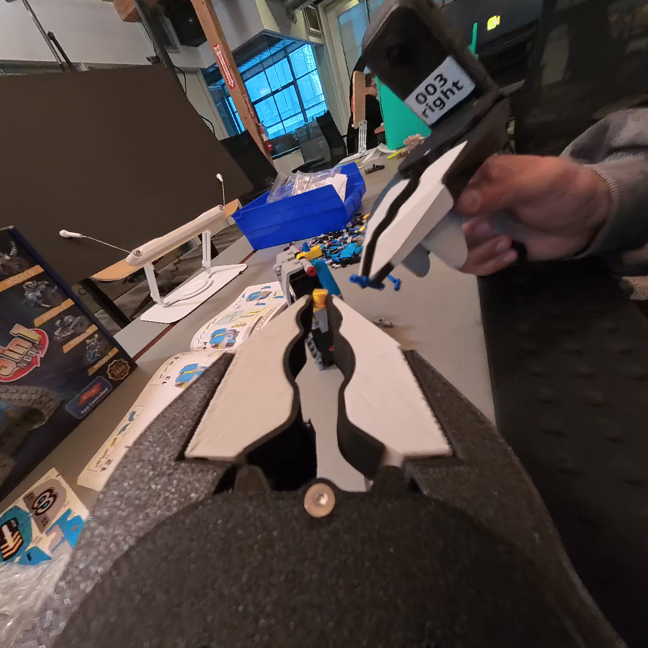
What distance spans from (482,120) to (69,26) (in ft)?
17.928

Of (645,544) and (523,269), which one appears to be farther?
(523,269)

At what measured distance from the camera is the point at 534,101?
3.625ft

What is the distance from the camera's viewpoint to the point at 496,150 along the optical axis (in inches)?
6.08

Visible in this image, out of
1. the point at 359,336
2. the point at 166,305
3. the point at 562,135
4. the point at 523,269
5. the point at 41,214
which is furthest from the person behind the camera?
the point at 562,135

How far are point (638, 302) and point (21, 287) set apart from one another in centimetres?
60.0

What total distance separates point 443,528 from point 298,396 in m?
0.045

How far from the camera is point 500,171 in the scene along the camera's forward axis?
0.596 ft

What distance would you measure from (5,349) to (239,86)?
4831mm

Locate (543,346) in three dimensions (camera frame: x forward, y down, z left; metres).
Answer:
(0.198, 0.016, -0.160)

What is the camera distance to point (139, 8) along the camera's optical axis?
64.3 cm

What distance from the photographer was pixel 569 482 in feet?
0.440

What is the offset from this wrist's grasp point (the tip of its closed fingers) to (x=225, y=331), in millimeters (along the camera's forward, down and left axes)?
(240, 25, 143)

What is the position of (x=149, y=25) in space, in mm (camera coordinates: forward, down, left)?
(660, -724, 423)

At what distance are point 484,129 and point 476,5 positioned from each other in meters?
6.912

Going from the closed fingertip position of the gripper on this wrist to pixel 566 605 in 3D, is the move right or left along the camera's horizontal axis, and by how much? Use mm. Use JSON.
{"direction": "right", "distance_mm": 38}

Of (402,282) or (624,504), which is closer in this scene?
(624,504)

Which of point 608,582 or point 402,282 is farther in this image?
point 402,282

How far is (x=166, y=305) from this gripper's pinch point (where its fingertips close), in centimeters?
56.1

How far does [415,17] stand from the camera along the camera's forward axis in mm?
160

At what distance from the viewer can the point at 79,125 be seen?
43.7 centimetres

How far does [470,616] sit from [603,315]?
0.251 meters

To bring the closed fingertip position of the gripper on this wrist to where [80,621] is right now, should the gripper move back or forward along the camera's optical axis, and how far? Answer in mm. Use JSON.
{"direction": "back", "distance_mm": 114}

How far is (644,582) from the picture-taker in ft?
0.340

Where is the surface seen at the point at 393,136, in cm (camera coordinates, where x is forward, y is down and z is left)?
(131.9, -90.8, -33.5)

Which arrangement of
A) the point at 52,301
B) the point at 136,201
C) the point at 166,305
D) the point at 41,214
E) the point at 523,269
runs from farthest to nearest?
the point at 166,305, the point at 136,201, the point at 41,214, the point at 52,301, the point at 523,269

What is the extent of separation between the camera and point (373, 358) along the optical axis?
0.092 metres
